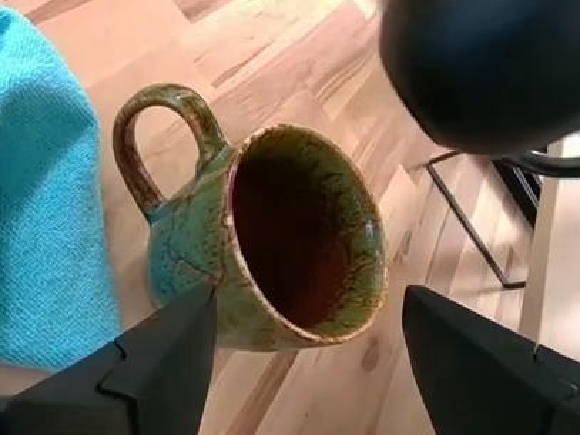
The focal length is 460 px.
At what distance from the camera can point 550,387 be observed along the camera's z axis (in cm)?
6.2

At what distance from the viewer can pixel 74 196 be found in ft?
0.746

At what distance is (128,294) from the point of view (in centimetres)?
25.9

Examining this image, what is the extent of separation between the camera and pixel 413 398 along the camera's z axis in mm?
412

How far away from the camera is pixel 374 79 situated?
51.0cm

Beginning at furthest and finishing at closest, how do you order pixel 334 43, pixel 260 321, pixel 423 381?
pixel 334 43 → pixel 260 321 → pixel 423 381

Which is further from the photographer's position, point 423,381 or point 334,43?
point 334,43

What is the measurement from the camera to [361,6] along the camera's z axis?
0.535m

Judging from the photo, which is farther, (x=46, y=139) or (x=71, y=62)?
(x=71, y=62)

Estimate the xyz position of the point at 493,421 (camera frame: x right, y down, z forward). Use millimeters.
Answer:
(31, 31, 71)

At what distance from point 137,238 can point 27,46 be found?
114 millimetres

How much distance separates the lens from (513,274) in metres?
0.626

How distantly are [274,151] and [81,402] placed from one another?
7.23 inches

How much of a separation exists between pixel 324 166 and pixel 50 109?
0.138 meters

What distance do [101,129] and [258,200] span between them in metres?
0.105

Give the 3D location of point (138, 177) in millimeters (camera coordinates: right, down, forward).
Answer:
(-80, -21, 241)

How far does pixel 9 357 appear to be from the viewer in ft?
0.649

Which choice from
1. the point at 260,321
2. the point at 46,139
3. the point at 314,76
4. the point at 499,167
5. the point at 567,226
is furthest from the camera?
the point at 499,167

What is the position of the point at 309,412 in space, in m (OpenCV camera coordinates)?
(0.014, 0.139, 0.326)

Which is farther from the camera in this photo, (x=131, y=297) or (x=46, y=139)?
(x=131, y=297)

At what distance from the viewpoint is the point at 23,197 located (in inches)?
8.59

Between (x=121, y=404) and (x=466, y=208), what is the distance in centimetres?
57.7
